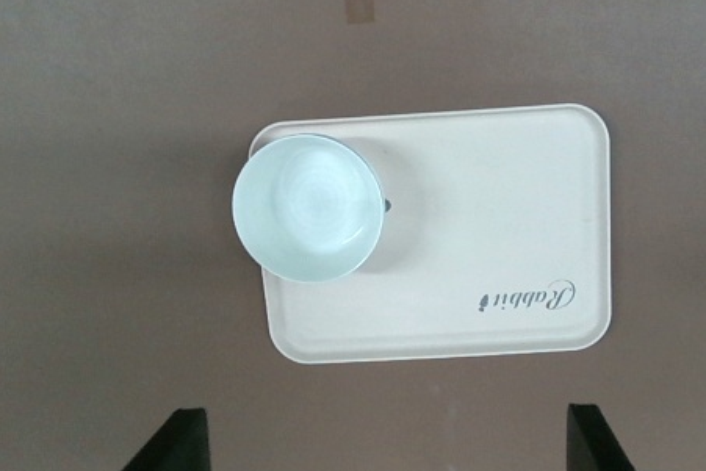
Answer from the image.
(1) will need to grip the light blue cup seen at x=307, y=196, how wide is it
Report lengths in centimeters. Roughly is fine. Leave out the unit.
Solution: 12
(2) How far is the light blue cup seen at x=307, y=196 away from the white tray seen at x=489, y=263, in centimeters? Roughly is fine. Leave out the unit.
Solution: 17
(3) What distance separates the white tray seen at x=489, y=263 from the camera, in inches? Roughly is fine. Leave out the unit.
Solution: 21
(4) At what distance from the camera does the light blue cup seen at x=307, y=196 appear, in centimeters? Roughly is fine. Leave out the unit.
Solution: 52
